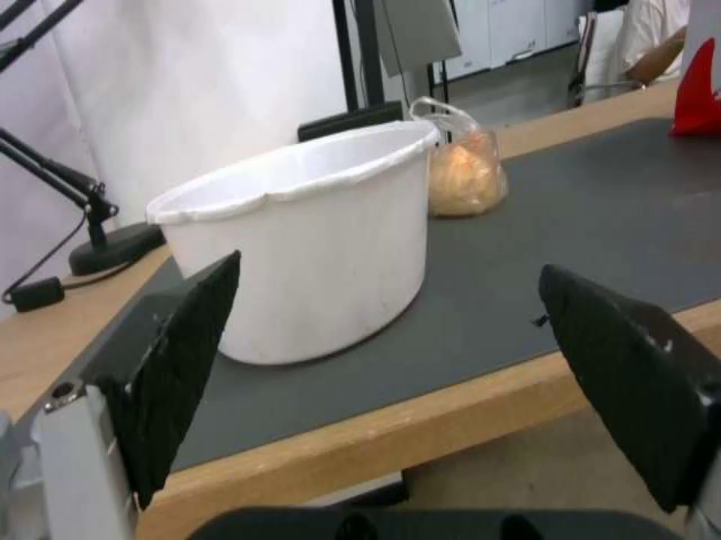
true distance the surface at (85, 84) to the surface at (429, 276) (m) ... 0.786
closer to viewer the surface at (330, 188) vs the surface at (85, 84) ... surface at (330, 188)
Euclidean the surface at (132, 172)–the surface at (622, 212) (m) ... 0.863
viewer distance to the surface at (622, 212) (m) ... 0.333
the surface at (95, 78) ↔ the surface at (330, 188) distance (m) ... 0.772
distant one of the surface at (429, 276), the surface at (96, 380) ... surface at (429, 276)
